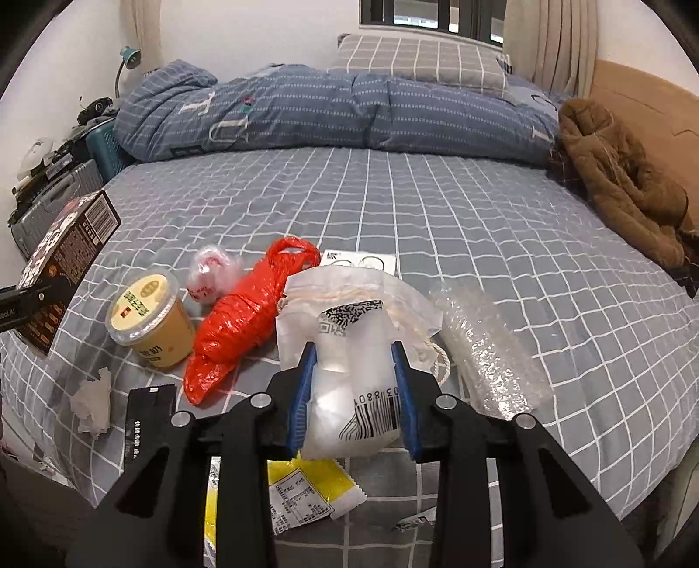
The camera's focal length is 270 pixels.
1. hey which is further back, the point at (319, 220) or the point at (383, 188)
the point at (383, 188)
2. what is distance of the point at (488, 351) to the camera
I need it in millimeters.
186 mm
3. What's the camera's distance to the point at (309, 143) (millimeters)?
682 mm
